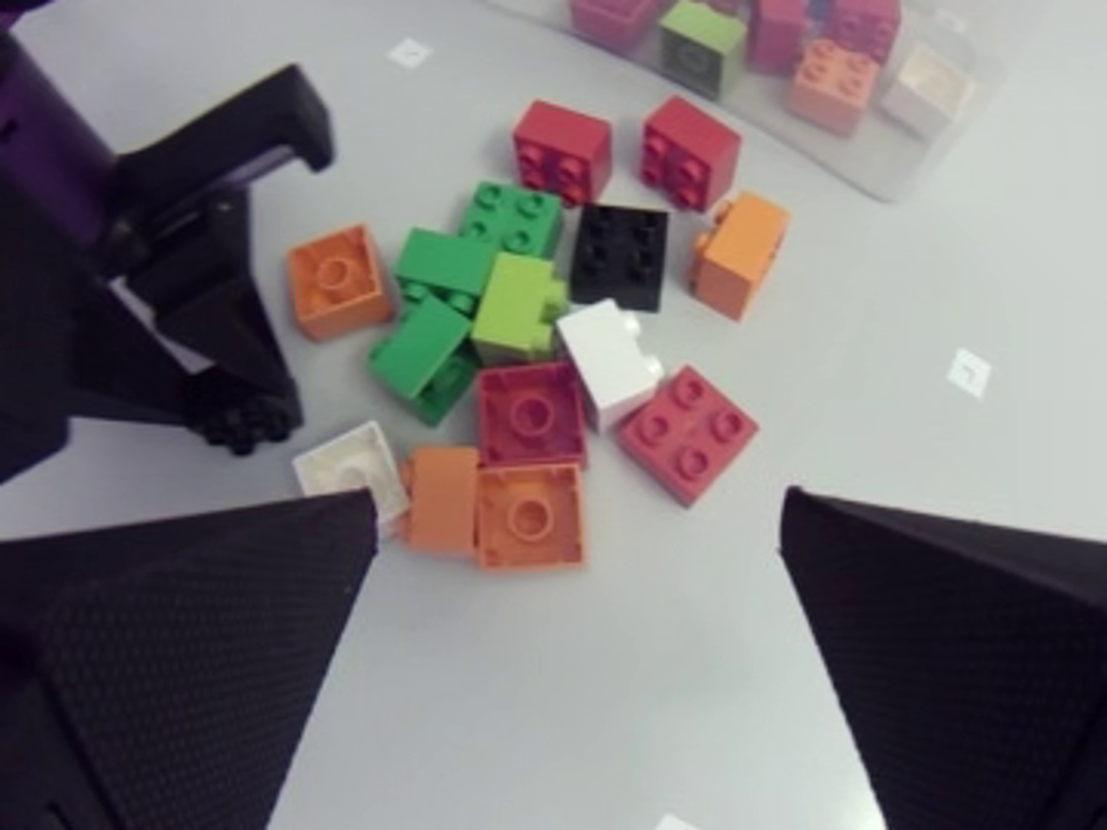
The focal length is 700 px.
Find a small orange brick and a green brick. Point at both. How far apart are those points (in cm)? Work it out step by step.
Small orange brick: at (837, 72), depth ≈ 22.3 cm
Green brick: at (508, 222), depth ≈ 24.5 cm
Gap in the image plane ≈ 12.7 cm
Depth gap = 24.5 - 22.3 = 2.2 cm
Straight-line distance = √(gap in the image plane² + depth gap²) = √(12.7² + 2.2²) = 12.9 cm
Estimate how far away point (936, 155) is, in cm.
22.8
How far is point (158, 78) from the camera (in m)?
0.320
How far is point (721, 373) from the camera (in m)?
0.240
